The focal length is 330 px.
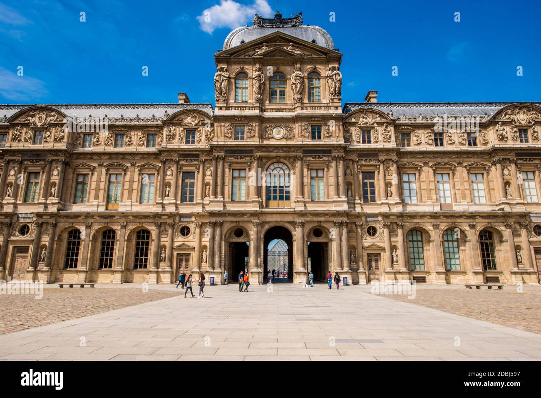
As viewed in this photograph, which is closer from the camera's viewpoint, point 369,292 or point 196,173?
point 369,292

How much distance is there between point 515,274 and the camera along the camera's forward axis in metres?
32.4

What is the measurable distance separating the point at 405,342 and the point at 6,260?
1603 inches

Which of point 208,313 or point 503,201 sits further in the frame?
point 503,201

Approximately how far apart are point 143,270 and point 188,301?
61.3 feet

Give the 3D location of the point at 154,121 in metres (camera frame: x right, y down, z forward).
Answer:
(-13.34, -8.85, 37.69)

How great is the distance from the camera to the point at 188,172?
36312 millimetres

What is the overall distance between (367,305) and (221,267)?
18.9 m

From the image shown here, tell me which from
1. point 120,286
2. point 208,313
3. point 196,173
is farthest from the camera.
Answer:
point 196,173

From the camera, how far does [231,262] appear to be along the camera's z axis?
35250mm

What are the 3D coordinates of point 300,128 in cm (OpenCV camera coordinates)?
(317, -751, 3500)

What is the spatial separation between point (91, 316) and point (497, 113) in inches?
1632

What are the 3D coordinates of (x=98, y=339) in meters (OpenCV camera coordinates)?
(-4.25, 3.47, 8.11)

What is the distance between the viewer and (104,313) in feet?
42.5

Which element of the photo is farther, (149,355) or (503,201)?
(503,201)

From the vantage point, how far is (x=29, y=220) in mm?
35219

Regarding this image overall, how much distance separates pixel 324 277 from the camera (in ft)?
116

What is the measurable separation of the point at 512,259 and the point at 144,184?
129 feet

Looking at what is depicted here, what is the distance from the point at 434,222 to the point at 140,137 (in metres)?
33.6

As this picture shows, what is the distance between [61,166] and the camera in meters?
36.2

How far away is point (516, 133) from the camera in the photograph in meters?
35.7

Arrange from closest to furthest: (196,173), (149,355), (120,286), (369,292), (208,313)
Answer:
1. (149,355)
2. (208,313)
3. (369,292)
4. (120,286)
5. (196,173)

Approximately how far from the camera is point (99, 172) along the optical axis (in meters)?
36.9
